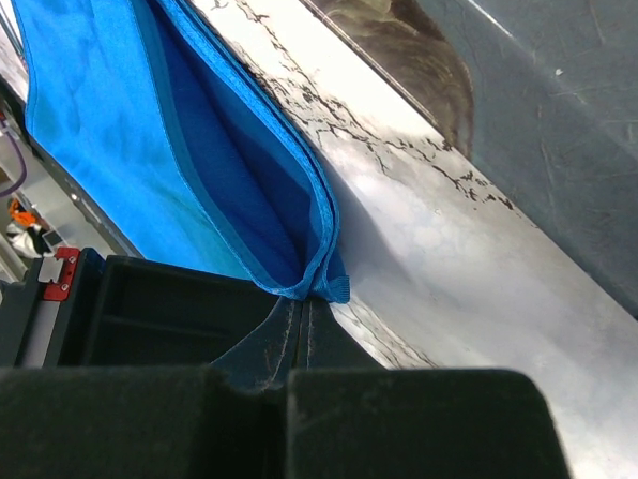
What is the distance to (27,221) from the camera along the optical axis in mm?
2020

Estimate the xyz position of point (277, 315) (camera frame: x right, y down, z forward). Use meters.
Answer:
(-0.011, 0.020, 0.112)

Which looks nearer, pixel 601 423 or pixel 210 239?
pixel 601 423

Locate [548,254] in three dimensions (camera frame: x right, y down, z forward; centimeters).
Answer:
(5.2, 0.3, 9.4)

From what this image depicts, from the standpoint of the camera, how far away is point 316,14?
0.08 meters

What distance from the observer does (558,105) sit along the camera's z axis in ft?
0.23

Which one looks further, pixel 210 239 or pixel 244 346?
pixel 210 239

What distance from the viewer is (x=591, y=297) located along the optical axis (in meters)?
0.09

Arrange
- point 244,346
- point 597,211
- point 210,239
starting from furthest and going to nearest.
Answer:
point 210,239 → point 244,346 → point 597,211

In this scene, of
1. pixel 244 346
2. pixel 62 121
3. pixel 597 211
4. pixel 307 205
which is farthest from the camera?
pixel 62 121

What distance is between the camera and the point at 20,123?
45.0 cm

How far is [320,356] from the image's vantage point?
0.277 feet

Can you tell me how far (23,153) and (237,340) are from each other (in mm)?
526

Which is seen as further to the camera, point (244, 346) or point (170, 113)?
point (170, 113)

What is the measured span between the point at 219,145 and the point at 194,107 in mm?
16

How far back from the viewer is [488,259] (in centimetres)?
10.7

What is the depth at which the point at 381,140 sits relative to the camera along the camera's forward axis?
0.11 meters

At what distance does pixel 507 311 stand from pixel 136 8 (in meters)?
0.15

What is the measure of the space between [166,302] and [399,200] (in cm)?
10.5

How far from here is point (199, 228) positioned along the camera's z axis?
8.65 inches

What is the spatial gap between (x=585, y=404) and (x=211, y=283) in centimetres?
13.6

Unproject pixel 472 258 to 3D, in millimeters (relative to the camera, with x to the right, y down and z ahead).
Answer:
(41, 5, 111)
